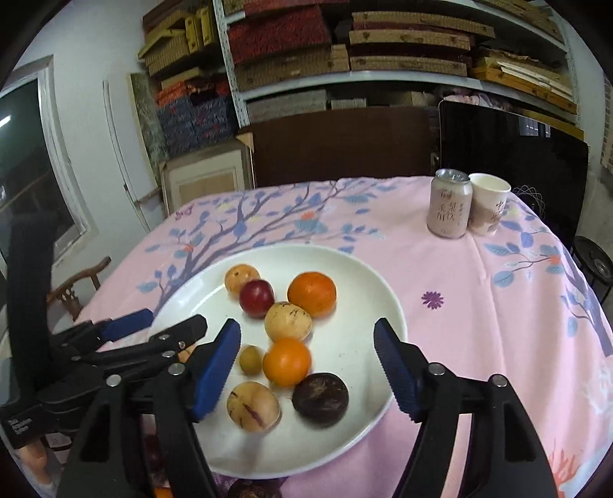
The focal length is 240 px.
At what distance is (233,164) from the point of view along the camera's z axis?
1057 millimetres

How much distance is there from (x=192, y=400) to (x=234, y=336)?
50 millimetres

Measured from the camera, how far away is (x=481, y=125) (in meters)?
0.638

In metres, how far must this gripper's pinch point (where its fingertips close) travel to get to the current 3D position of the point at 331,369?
0.082

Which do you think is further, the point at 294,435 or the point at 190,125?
the point at 190,125

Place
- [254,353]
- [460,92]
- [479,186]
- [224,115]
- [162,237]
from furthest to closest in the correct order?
[224,115]
[460,92]
[162,237]
[479,186]
[254,353]

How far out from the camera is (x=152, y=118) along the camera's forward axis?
103.9 centimetres

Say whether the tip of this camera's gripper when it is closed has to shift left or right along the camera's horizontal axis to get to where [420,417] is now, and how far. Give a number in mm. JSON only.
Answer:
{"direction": "right", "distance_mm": 38}

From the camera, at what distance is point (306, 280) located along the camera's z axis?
8.56 inches

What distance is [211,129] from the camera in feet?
3.614

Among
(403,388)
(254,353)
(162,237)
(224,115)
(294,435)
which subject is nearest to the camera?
(403,388)

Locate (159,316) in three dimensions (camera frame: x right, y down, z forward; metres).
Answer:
(-0.170, 0.062, 0.227)

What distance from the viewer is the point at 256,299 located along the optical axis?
8.92 inches

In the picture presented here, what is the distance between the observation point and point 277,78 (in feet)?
2.679

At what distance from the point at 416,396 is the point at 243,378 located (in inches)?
6.59

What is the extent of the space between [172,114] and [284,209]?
1.284 meters

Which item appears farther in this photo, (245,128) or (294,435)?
(245,128)

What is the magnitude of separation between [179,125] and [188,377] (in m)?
1.543

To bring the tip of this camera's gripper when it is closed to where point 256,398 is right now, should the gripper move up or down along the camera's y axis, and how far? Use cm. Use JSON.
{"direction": "down", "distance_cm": 5.9}

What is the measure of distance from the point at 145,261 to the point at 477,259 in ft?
1.860

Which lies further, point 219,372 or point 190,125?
point 190,125

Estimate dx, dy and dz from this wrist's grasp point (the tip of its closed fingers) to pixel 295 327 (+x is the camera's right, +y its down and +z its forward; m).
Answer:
(-0.011, 0.017, 0.059)

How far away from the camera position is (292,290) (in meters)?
0.218

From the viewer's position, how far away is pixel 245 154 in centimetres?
102.5

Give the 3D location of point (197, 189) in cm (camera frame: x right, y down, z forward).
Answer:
(-60.9, -40.2, 115.8)

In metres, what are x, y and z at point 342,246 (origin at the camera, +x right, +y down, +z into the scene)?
(0.048, -0.021, 0.327)
